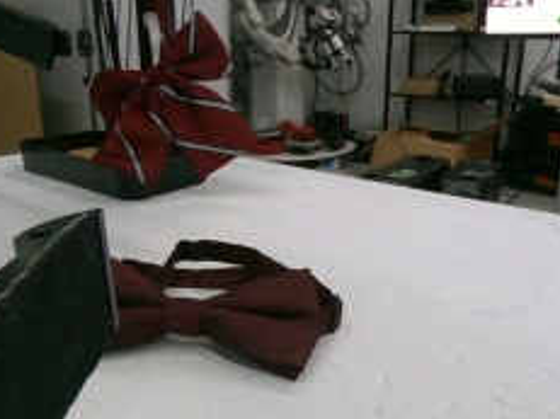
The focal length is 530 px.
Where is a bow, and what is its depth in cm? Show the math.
Pixel: (163, 112)
Endpoints: (94, 103), (228, 59)
Size in the image = √((228 - 94)² + (103 - 59)²) = 141 px
Actual size ≈ 12.5 cm
Distance = focal length × actual size / size in the image = 530 × 12.5 / 141 = 47.0 cm
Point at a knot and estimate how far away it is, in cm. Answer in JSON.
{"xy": [183, 308], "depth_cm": 23.6}
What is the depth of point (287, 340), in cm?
22.7
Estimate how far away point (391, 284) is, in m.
0.309
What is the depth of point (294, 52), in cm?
304.6
